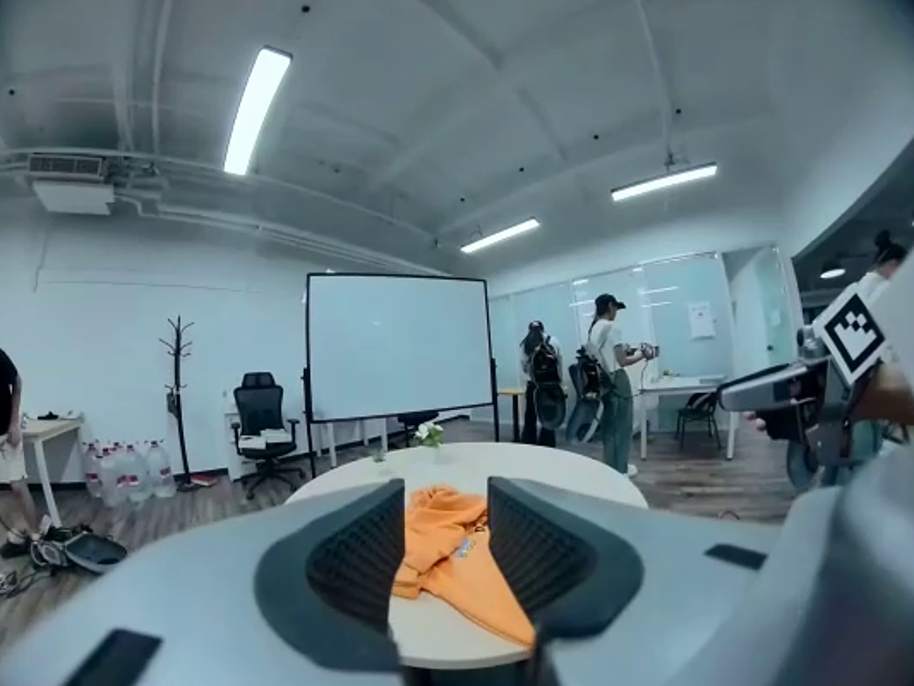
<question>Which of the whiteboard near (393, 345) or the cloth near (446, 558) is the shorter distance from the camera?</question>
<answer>Looks like the cloth.</answer>
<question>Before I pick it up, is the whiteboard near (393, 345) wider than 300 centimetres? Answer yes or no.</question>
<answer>No.</answer>
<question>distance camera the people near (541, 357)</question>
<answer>Somewhere near 259.4 centimetres.</answer>
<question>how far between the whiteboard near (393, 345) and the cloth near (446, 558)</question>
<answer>It's about 129.0 centimetres.</answer>
